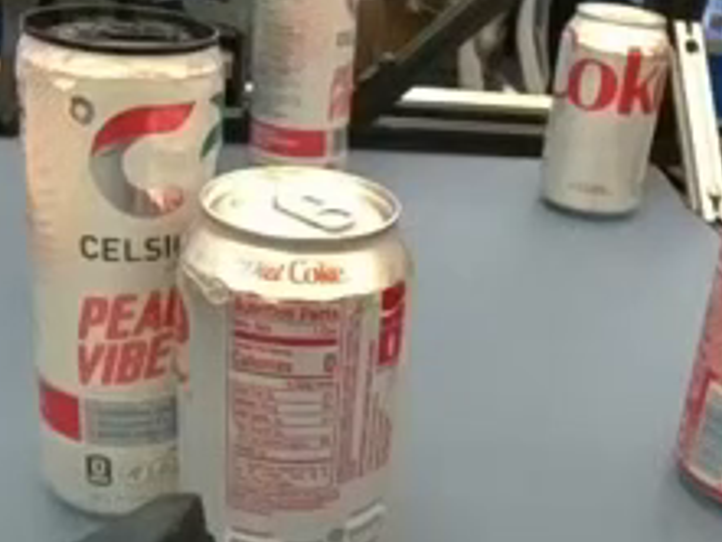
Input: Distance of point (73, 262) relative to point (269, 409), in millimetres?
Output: 78 millimetres
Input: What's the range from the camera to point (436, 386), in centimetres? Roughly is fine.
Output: 46 centimetres
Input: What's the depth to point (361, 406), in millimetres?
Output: 288 millimetres
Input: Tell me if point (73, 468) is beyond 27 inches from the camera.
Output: no
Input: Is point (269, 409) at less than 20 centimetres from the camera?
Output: no
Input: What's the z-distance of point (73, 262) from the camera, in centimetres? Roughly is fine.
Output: 32 centimetres
